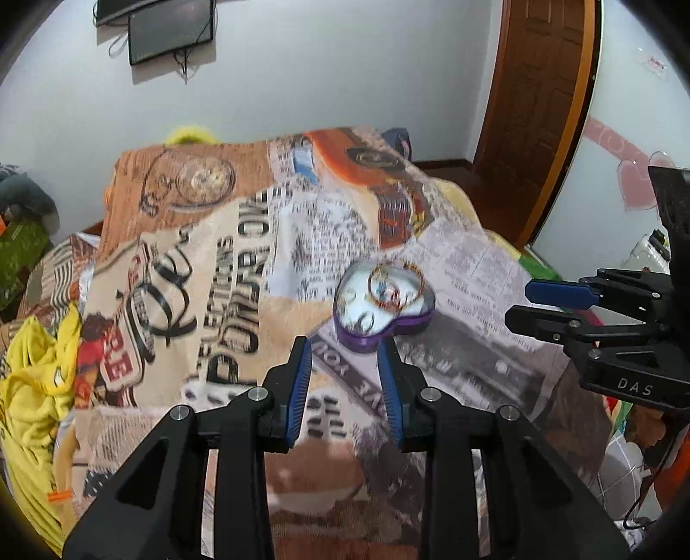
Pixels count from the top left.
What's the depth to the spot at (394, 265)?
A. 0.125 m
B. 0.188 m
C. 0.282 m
C. 0.282 m
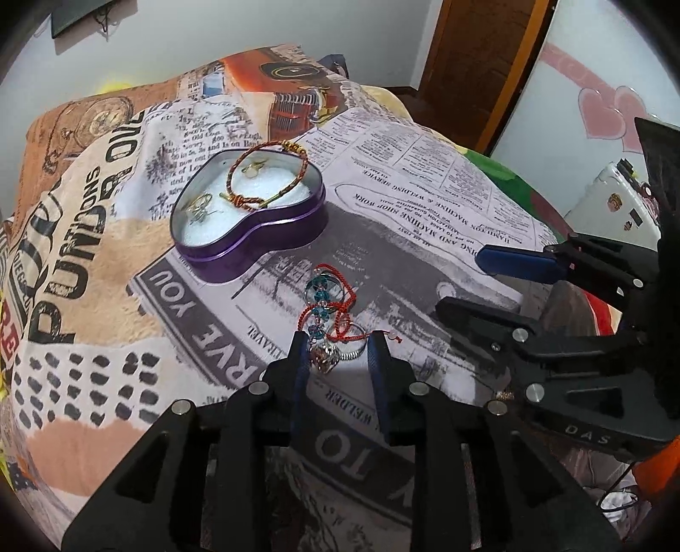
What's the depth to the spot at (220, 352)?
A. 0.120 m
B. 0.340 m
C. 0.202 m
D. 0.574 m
A. 0.120 m
